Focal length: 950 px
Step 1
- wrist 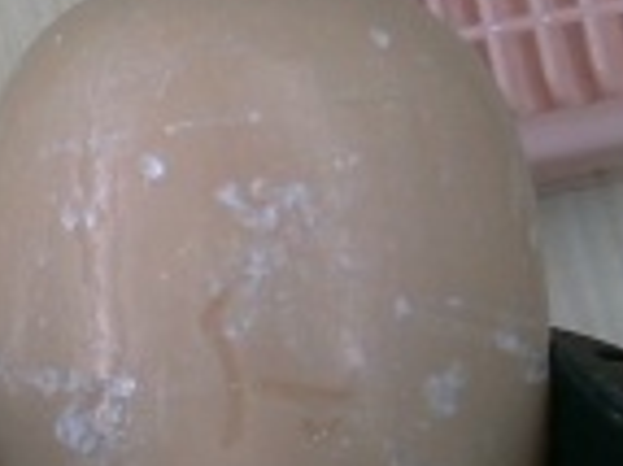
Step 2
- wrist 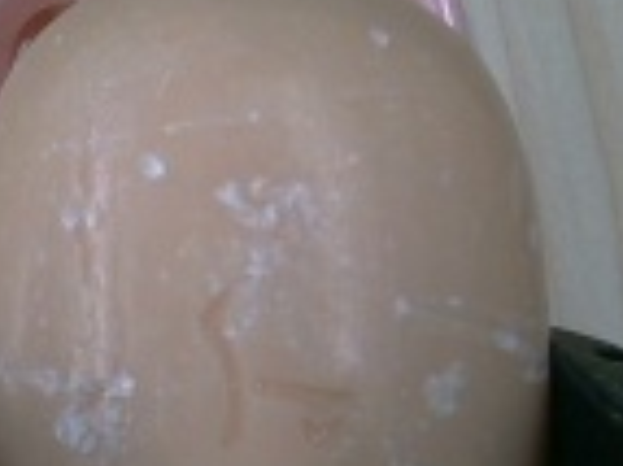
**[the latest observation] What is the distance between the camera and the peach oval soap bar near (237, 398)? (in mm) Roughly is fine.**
70

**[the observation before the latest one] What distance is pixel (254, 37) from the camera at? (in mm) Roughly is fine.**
76

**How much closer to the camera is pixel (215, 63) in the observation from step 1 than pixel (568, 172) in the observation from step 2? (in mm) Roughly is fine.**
128

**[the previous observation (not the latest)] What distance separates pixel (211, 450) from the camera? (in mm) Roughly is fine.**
69

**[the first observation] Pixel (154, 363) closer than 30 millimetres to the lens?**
no

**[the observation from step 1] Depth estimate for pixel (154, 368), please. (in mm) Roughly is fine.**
70

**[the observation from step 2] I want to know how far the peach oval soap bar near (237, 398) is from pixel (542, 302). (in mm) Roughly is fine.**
31

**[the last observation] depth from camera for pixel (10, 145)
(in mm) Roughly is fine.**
76

